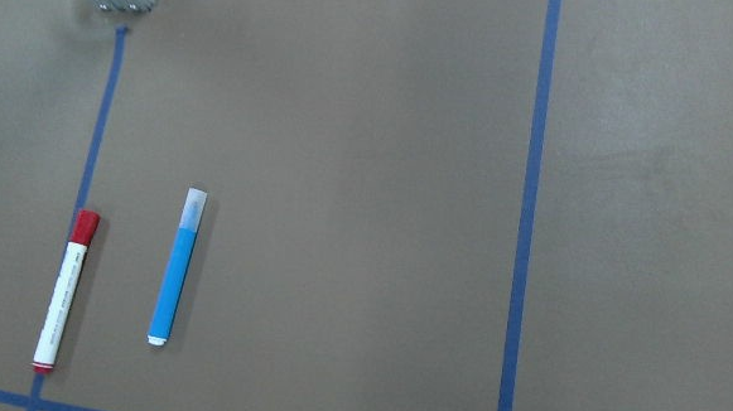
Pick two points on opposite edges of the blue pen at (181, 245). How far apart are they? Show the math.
Actual size ≈ 13.9 cm
Opposite edges: (155, 344), (197, 190)
Apparent size = √((197 - 155)² + (344 - 190)²) = 160 px
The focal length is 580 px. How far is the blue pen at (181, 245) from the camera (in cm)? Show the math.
Distance from the camera = focal length · actual size / apparent size = 580 · 13.9 / 160 = 50.4 cm
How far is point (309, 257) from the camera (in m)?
0.486
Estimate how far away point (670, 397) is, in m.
0.397
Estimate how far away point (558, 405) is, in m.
0.413
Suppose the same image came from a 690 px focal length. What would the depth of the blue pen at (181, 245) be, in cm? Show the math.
Distance from the camera = focal length · actual size / apparent size = 690 · 13.9 / 160 = 59.9 cm
